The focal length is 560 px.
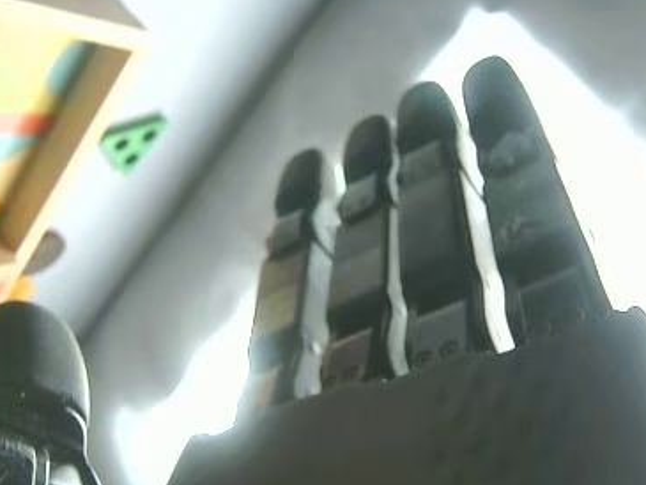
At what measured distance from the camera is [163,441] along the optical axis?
0.683 meters

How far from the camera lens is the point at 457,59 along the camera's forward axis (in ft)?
1.739

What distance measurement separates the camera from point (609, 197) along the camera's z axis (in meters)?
0.504

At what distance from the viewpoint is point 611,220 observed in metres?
0.507

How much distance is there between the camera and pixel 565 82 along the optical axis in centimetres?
50.2

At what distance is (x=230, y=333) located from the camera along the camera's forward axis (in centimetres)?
64.9

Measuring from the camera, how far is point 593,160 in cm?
50.4

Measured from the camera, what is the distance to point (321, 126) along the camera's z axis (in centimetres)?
58.8
